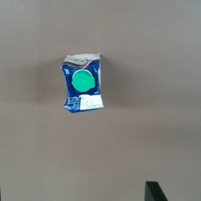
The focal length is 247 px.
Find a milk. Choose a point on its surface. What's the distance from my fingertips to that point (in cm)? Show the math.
Where the fingertips would meet: pixel (75, 187), depth ≈ 16.4 cm
Milk: pixel (82, 84), depth ≈ 37.5 cm
Ahead = object depth - fingertip depth = 37.5 - 16.4 = 21.1 cm
Right of the fingertips ≈ -0.3 cm
Down from the fingertips ≈ -8.0 cm
Distance = sqrt(ahead^2 + right^2 + down^2) = sqrt(21.1^2 + (-0.3)^2 + (-8.0)^2) = 22.6 cm
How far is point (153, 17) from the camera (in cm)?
53.5
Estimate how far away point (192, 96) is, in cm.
58.1
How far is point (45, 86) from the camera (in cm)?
57.5
